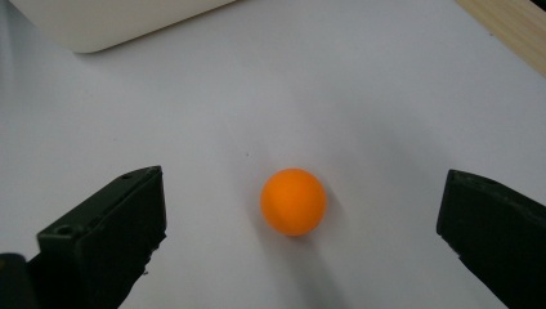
### Edge to edge, how wide is the orange ball @ (292, 201), in cm?
3.8 cm.

